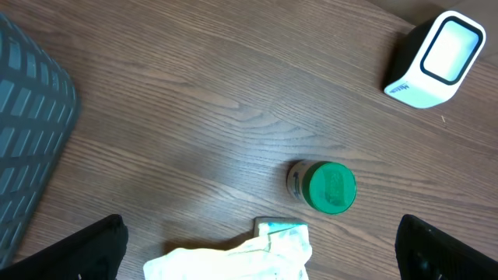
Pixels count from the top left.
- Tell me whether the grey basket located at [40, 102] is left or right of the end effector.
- left
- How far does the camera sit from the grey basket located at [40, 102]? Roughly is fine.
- about 23 cm
